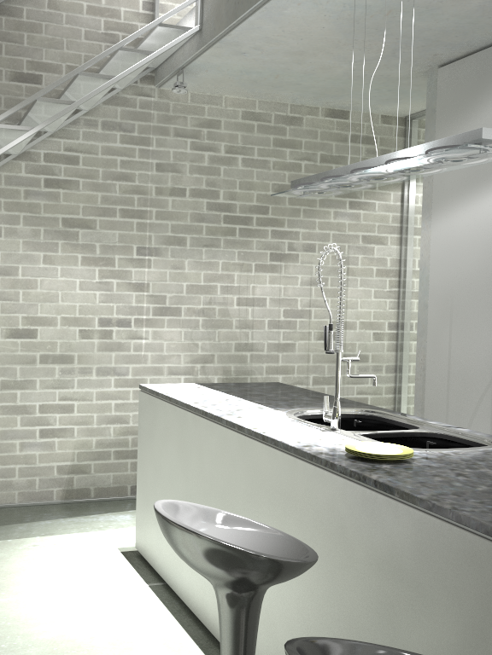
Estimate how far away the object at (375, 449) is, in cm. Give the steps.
Edge pixels: (345, 447), (413, 449)
Real span ≈ 22.3 cm
Span in pixels = √((413 - 345)² + (449 - 447)²) = 68 px
Focal length ≈ 760 px
Distance from the camera = focal length · real span / span in pixels = 760 · 22.3 / 68 = 249.2 cm
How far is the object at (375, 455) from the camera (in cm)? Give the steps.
Edge pixels: (346, 452), (412, 456)
Real span ≈ 21.9 cm
Span in pixels = √((412 - 346)² + (456 - 452)²) = 66 px
Distance from the camera = focal length · real span / span in pixels = 760 · 21.9 / 66 = 252.2 cm
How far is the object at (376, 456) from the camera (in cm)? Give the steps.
Edge pixels: (346, 454), (412, 456)
Real span ≈ 21.6 cm
Span in pixels = √((412 - 346)² + (456 - 454)²) = 66 px
Distance from the camera = focal length · real span / span in pixels = 760 · 21.6 / 66 = 248.7 cm
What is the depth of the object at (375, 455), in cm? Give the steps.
Edge pixels: (345, 451), (412, 455)
Real span ≈ 22.1 cm
Span in pixels = √((412 - 345)² + (455 - 451)²) = 67 px
Distance from the camera = focal length · real span / span in pixels = 760 · 22.1 / 67 = 250.7 cm
